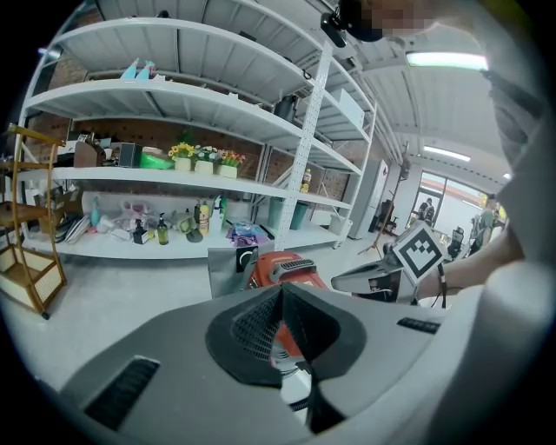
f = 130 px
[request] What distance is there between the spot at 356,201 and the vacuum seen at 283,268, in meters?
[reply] 2.388
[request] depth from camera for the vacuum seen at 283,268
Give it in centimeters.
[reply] 31.2
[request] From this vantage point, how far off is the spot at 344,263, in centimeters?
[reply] 139.6
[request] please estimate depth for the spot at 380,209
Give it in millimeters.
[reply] 4086
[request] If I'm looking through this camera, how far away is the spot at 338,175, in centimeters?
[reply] 222.6
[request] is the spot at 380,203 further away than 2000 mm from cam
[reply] yep
